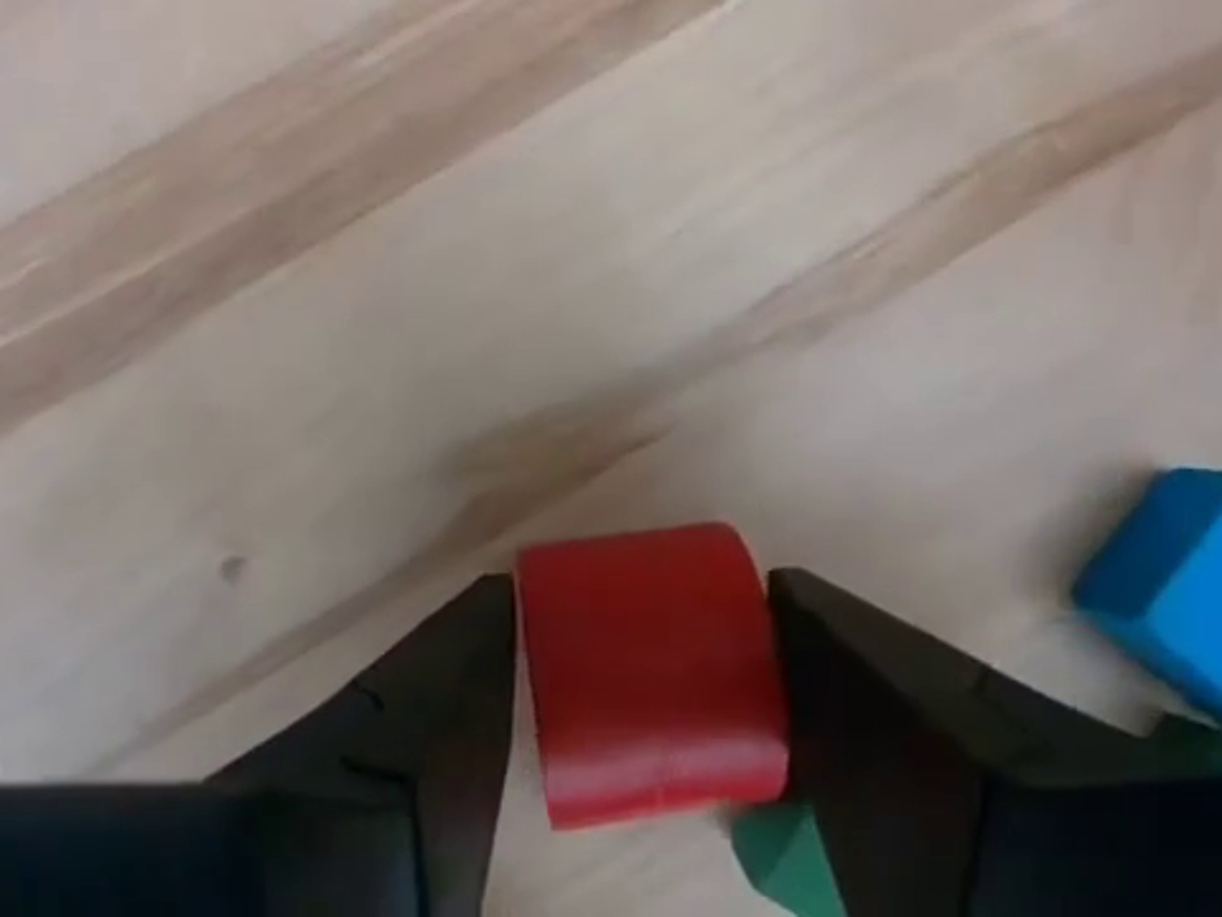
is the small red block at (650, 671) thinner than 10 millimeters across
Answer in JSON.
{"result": false}
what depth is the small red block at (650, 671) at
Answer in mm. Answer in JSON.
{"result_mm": 91}
